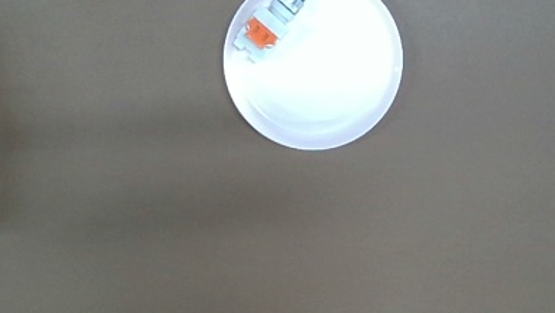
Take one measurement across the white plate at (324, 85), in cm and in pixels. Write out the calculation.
Real size ~ 18.4 cm
Edges: (224, 59), (402, 59)
Apparent size = 402 - 224 = 178 px
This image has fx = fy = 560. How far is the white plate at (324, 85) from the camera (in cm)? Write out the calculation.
Distance from the camera = focal length * real size / apparent size = 560 * 18.4 / 178 = 57.9 cm
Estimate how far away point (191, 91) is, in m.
0.593
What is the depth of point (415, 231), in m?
0.617
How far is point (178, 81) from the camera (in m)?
0.592
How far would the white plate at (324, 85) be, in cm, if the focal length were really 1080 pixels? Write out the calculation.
Distance from the camera = focal length * real size / apparent size = 1080 * 18.4 / 178 = 111.6 cm
